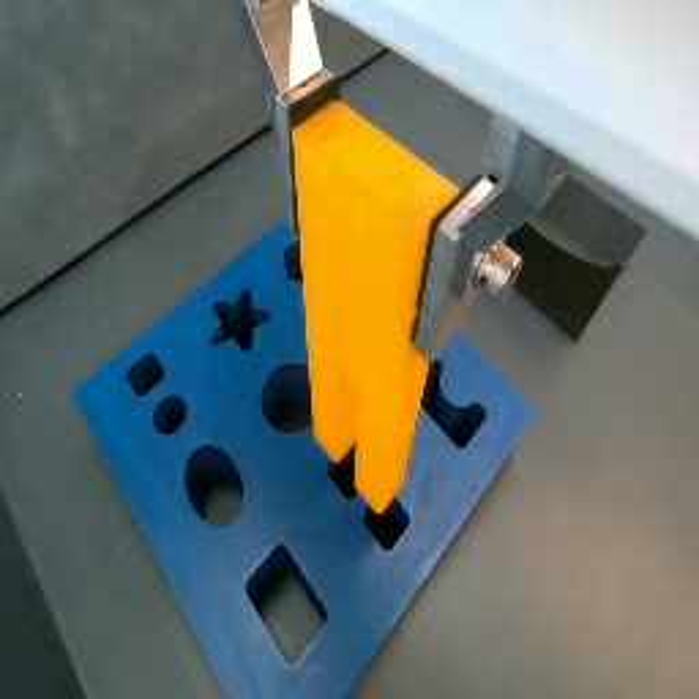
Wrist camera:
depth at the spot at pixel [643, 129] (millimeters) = 62
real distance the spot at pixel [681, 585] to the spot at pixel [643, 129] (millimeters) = 331
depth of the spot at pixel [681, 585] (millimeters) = 292
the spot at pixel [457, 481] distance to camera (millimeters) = 271
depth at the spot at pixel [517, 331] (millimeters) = 384
